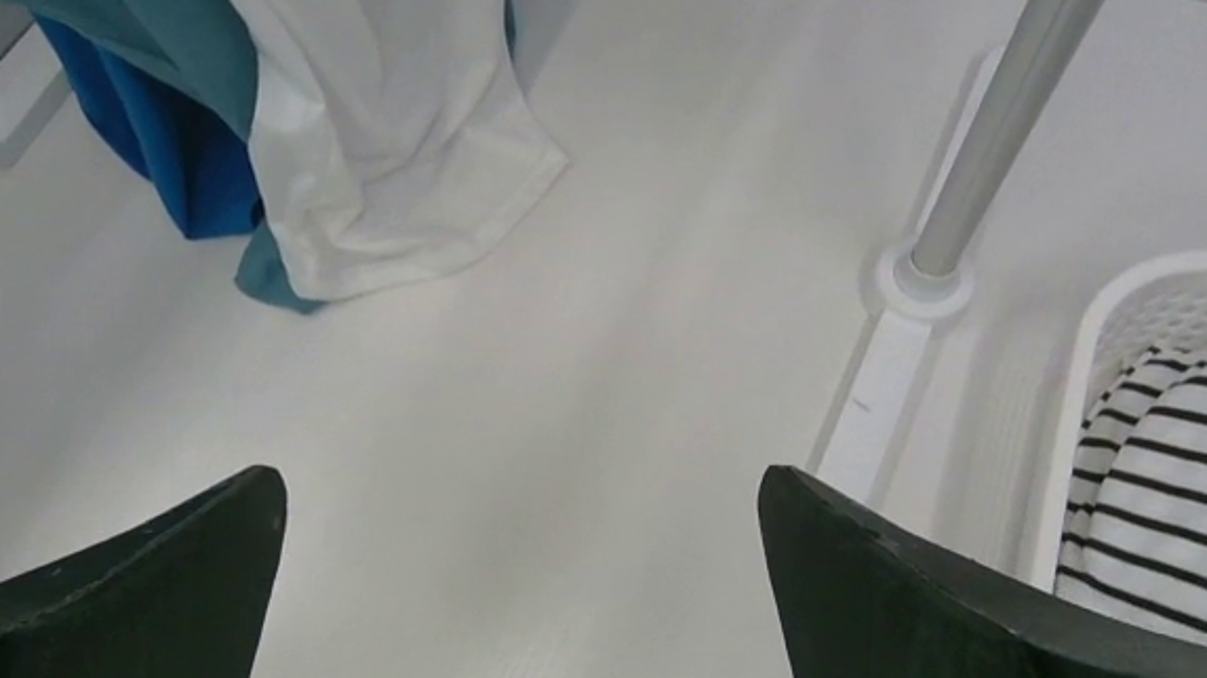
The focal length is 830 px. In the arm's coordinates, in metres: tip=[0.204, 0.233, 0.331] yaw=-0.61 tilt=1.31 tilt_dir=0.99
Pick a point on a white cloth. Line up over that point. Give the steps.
White cloth: at (399, 144)
Spot straight below the gripper: (588, 664)
Offset right in the picture ~ -0.104 m
Offset up in the picture ~ 0.292 m
Picture right, in the arm's axes = (cos(yaw), sin(yaw)) = (cos(-0.61), sin(-0.61)) = (0.820, -0.573)
Picture up, in the arm's axes = (-sin(yaw), cos(yaw)) = (0.573, 0.820)
Move = offset right * picture right + offset up * picture up = -0.104 * (0.820, -0.573) + 0.292 * (0.573, 0.820) = (0.082, 0.299) m
Target = tip + move = (0.204, 0.233) + (0.082, 0.299) = (0.286, 0.532) m
Length of the move = sqrt(0.082**2 + 0.299**2) = 0.310 m
Already lined up (within 0.02 m)? 0.310 >= 0.02, so no
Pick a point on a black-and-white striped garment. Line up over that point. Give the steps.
Black-and-white striped garment: at (1138, 544)
Spot straight below the gripper: (588, 664)
Offset right in the picture ~ 0.262 m
Offset up in the picture ~ 0.044 m
Picture right, in the arm's axes = (cos(yaw), sin(yaw)) = (cos(-0.61), sin(-0.61)) = (0.820, -0.573)
Picture up, in the arm's axes = (-sin(yaw), cos(yaw)) = (0.573, 0.820)
Move = offset right * picture right + offset up * picture up = 0.262 * (0.820, -0.573) + 0.044 * (0.573, 0.820) = (0.240, -0.114) m
Target = tip + move = (0.204, 0.233) + (0.240, -0.114) = (0.444, 0.119) m
Length of the move = sqrt(0.240**2 + (-0.114)**2) = 0.266 m
Already lined up (within 0.02 m)? 0.266 >= 0.02, so no
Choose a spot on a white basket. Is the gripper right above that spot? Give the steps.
White basket: at (1161, 300)
Spot straight below the gripper: (588, 664)
Offset right in the picture ~ 0.296 m
Offset up in the picture ~ 0.163 m
Picture right, in the arm's axes = (cos(yaw), sin(yaw)) = (cos(-0.61), sin(-0.61)) = (0.820, -0.573)
Picture up, in the arm's axes = (-sin(yaw), cos(yaw)) = (0.573, 0.820)
Move = offset right * picture right + offset up * picture up = 0.296 * (0.820, -0.573) + 0.163 * (0.573, 0.820) = (0.336, -0.036) m
Target = tip + move = (0.204, 0.233) + (0.336, -0.036) = (0.540, 0.197) m
Length of the move = sqrt(0.336**2 + (-0.036)**2) = 0.338 m
Lined up (within 0.02 m)? 0.338 >= 0.02, so no
